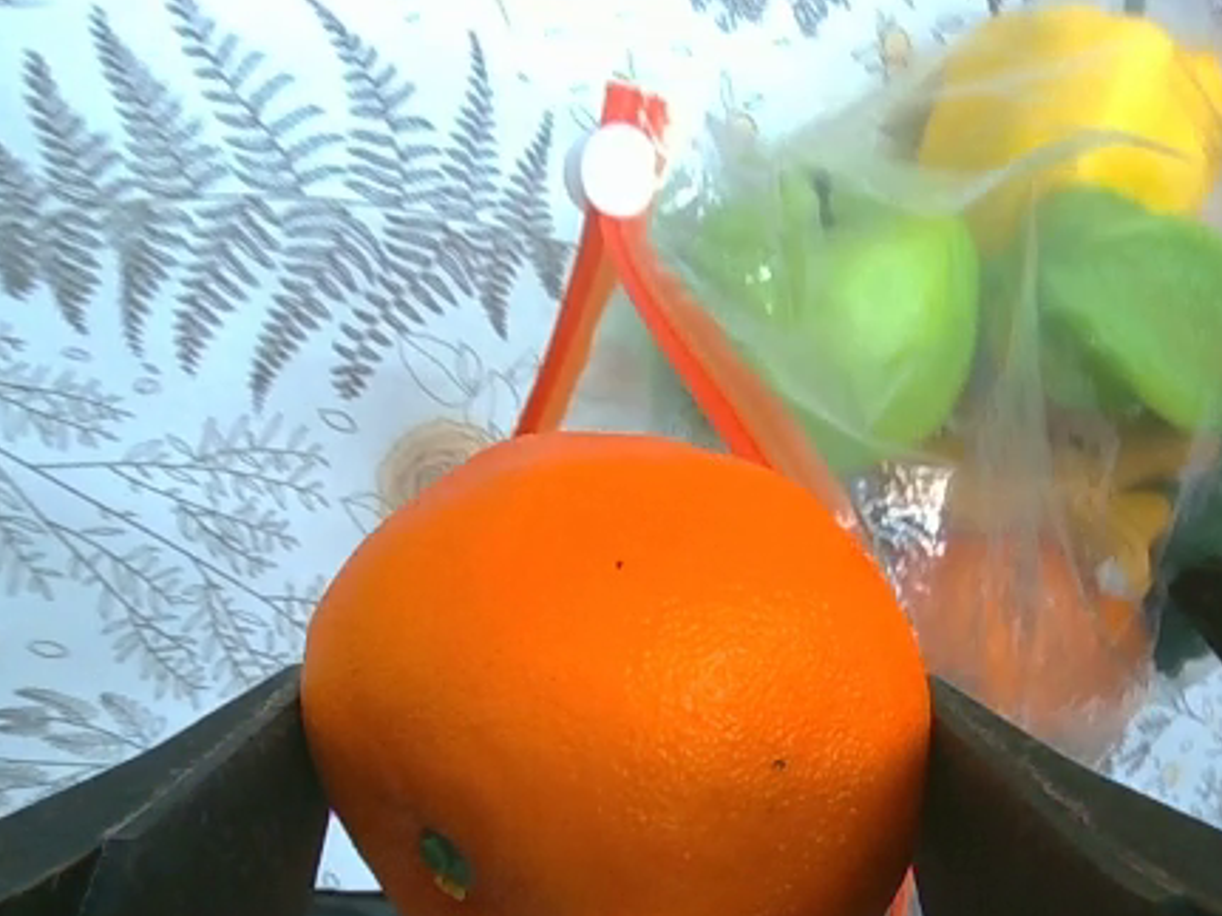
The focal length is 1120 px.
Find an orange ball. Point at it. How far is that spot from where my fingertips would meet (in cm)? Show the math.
Where the fingertips would meet: pixel (614, 701), depth ≈ 14.9 cm
Orange ball: pixel (622, 730), depth ≈ 11.3 cm
Ahead = object depth - fingertip depth = 11.3 - 14.9 = -3.6 cm
Right of the fingertips ≈ 0.1 cm
Down from the fingertips ≈ -0.1 cm
Total distance = √(ahead² + right² + down²) = √((-3.6)² + 0.1² + (-0.1)²) = 3.6 cm
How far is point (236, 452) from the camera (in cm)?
27.9
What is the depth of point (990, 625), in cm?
30.3
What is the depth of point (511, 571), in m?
0.120
